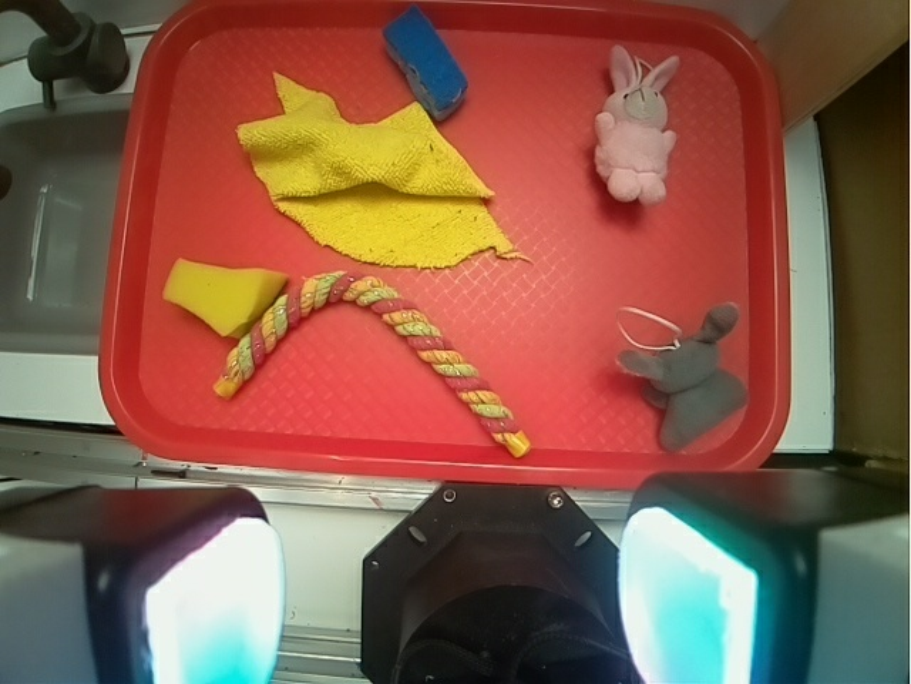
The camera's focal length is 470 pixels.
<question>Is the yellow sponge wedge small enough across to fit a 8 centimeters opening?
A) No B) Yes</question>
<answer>B) Yes</answer>
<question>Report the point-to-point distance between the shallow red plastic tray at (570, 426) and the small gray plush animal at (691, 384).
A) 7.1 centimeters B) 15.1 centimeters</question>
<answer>A) 7.1 centimeters</answer>
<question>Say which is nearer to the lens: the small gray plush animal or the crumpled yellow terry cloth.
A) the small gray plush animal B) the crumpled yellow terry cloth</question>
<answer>A) the small gray plush animal</answer>
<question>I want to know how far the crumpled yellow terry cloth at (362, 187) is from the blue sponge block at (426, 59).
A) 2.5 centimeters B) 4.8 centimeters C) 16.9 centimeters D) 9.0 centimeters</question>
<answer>D) 9.0 centimeters</answer>
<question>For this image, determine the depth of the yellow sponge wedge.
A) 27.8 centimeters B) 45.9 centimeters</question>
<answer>A) 27.8 centimeters</answer>
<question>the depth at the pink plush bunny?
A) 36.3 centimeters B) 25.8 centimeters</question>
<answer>B) 25.8 centimeters</answer>
